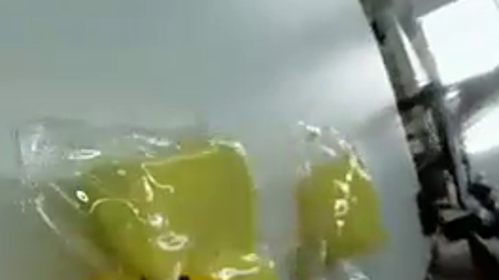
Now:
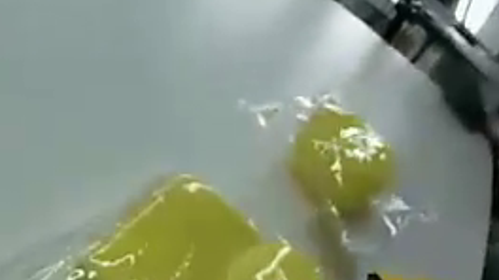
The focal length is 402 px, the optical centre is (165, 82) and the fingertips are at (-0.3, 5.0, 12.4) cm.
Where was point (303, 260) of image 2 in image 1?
out of view
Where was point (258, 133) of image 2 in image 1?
[291, 144]
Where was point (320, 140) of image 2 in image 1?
[341, 184]
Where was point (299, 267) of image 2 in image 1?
out of view
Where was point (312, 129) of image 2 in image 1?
[335, 169]
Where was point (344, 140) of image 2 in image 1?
[355, 196]
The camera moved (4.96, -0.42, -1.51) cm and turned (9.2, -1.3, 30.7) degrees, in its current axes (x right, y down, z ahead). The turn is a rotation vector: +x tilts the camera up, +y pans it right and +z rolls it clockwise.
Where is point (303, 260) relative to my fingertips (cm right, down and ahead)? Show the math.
Match in image 1: out of view, so can't triangulate
Estimated depth ≈ 15.2 cm
Right of the camera ≈ 5.9 cm
Down from the camera ≈ 7.6 cm
From the fingertips = (right, down, depth) − fingertips = (5.9, 7.6, 15.2) − (-0.3, 5.0, 12.4) = (6.2, 2.6, 2.8) cm
If I closed now, would that point be between the fingertips? no
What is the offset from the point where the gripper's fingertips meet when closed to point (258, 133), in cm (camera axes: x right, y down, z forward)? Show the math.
Match in image 1: (291, 144)
Lens distortion: small
With the camera's turn undone = (291, 144) rotated by (-9.2, 1.3, -30.7) degrees = (336, 131)
Disparity in x = 336 − 258 = 78 px
Pixels from centre = 336 − 165 = 171 px
Depth = (focal length × move right − pixels from centre × move ahead) / disparity = (402 × 4.96 − 171 × (-1.51)) / 78 = (1993.92 − (-258.21)) / 78 = 2252.13 / 78 = 28.9 cm
Right of the camera = (x − centre x) × depth / focal length = (258 − 165) × 28.9 / 402 = 6.7 cm
Down from the camera = (y − centre y) × depth / focal length = (133 − 82) × 28.9 / 402 = 3.7 cm
From the fingertips = (right, down, depth) − fingertips = (6.7, 3.7, 28.9) − (-0.3, 5.0, 12.4) = (7.0, -1.3, 16.5) cm
If I closed now, would that point be between the fingertips? no
